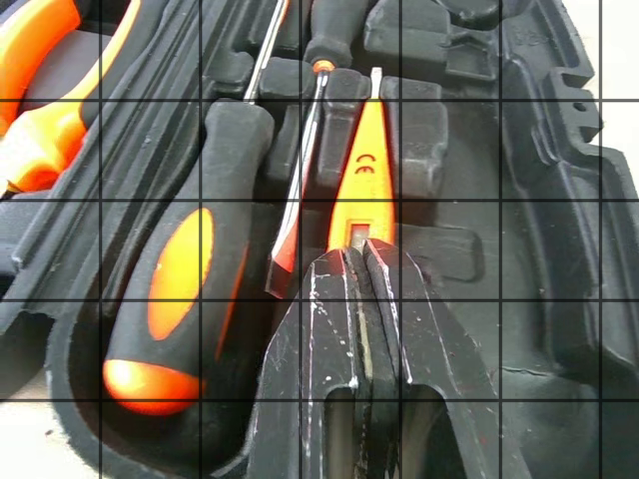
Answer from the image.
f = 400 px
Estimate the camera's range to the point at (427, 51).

approximately 15.5 centimeters

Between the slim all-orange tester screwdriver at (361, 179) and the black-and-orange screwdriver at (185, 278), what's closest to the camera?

the black-and-orange screwdriver

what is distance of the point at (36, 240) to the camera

approximately 9.0 centimeters

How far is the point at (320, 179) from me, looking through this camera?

approximately 12.2 centimeters

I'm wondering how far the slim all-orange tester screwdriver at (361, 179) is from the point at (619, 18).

approximately 18.7 centimeters

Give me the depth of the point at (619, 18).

approximately 19.8 centimeters

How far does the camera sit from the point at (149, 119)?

approximately 11.5 centimeters

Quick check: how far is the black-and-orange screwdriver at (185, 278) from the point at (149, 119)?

approximately 5.5 centimeters

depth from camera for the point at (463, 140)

approximately 14.7 centimeters

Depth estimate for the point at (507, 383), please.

approximately 10.3 centimeters

